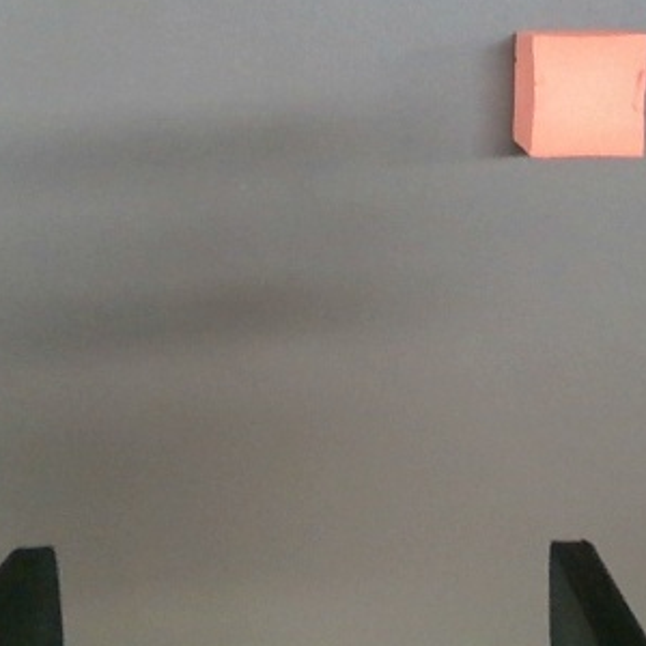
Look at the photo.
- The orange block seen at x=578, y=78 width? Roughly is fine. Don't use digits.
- Seven centimetres
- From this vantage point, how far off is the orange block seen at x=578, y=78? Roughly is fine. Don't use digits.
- Forty-three centimetres
